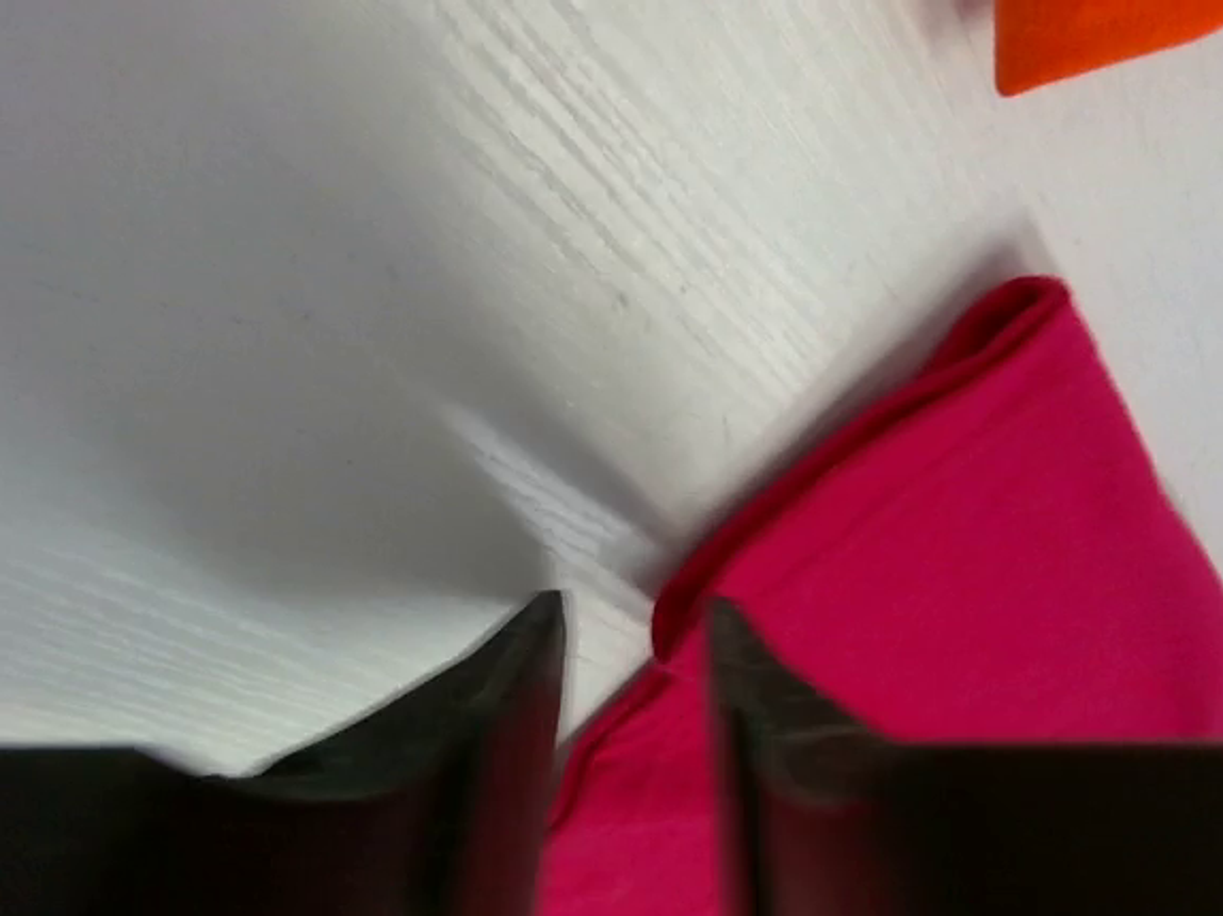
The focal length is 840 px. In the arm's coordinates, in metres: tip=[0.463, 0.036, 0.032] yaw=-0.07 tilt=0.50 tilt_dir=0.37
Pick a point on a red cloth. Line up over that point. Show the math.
Red cloth: pixel (974, 565)
Going straight down, the gripper lands at: (610, 576)
Gap right in the image ≈ 0.090 m
Gap up in the image ≈ -0.028 m
Image right, in the arm's axes = (cos(yaw), sin(yaw)) = (cos(-0.07), sin(-0.07)) = (0.998, -0.070)
Image up, in the arm's axes = (-sin(yaw), cos(yaw)) = (0.070, 0.998)
Move = gap right · image right + gap up · image up = 0.090 · (0.998, -0.070) + (-0.028) · (0.070, 0.998) = (0.088, -0.034) m
Target = tip + move = (0.463, 0.036) + (0.088, -0.034) = (0.551, 0.002) m
Distance to move = √(0.088² + (-0.034)²) = 0.094 m
Already lined up (within 0.02 m)? 0.094 ≥ 0.02, so no
